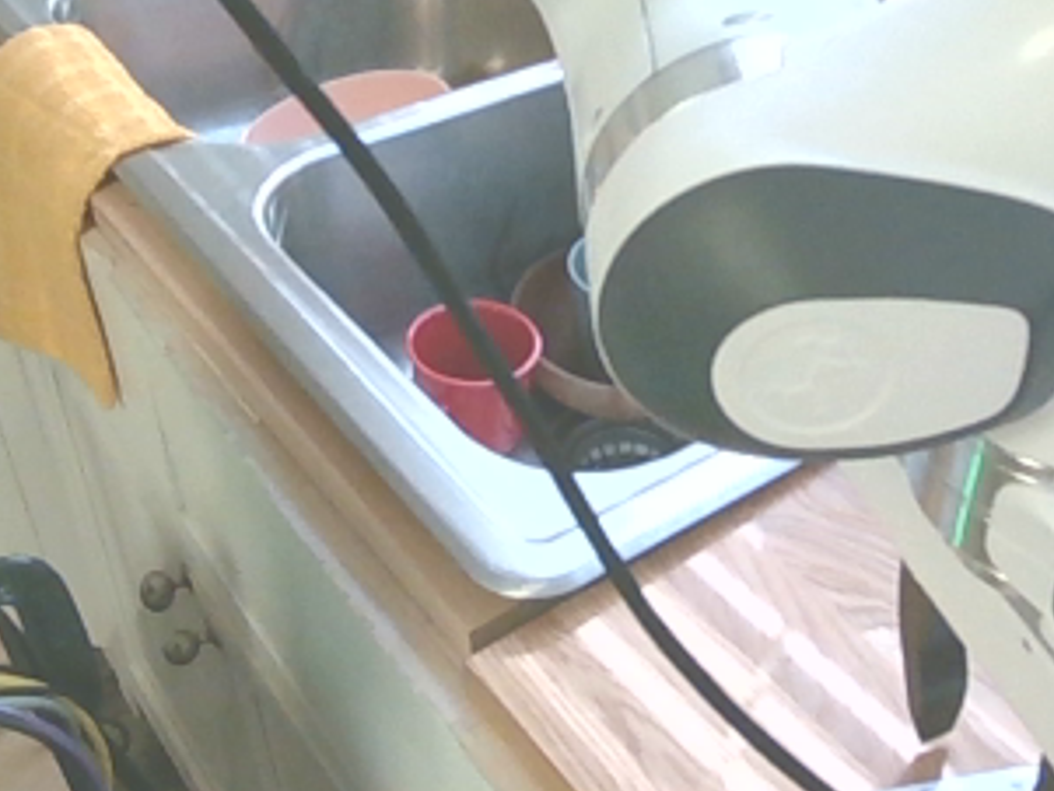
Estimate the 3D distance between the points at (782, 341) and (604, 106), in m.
0.087
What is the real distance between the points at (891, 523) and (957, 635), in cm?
5.5
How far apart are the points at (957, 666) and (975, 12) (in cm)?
30.1
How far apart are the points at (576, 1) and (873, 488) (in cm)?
21.2
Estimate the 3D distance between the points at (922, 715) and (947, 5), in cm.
32.2
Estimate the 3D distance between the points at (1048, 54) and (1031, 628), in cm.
19.6
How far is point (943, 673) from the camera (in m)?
0.514
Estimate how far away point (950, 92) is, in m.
0.293
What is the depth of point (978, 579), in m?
0.433
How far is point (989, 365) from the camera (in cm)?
30.5
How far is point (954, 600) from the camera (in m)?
0.452
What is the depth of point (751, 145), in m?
0.296
